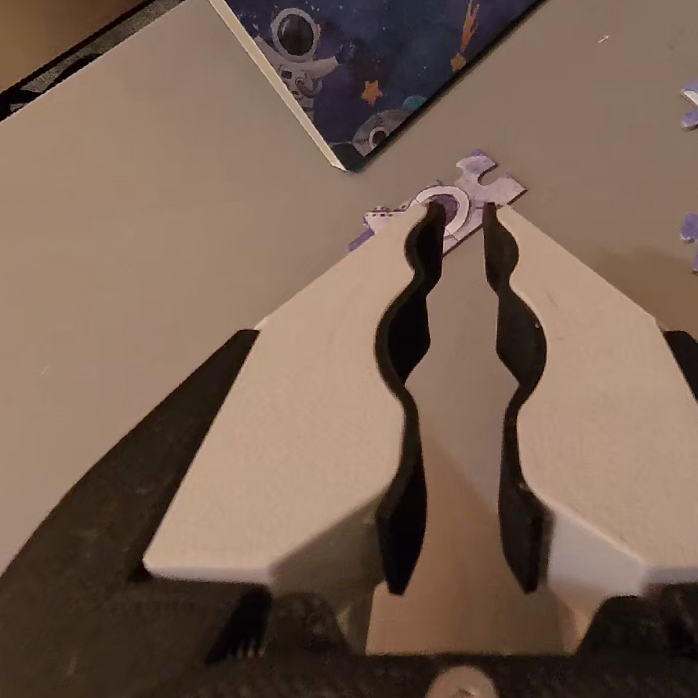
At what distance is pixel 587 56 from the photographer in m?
0.225

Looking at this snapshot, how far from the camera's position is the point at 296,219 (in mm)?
238

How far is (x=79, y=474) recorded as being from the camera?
0.226 meters

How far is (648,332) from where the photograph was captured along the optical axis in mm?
89

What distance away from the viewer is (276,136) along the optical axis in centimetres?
25.8

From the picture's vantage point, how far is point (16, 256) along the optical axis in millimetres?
274

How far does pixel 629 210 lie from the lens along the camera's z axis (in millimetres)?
196

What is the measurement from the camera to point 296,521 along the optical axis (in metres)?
0.073

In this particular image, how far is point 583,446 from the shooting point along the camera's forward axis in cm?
7.5
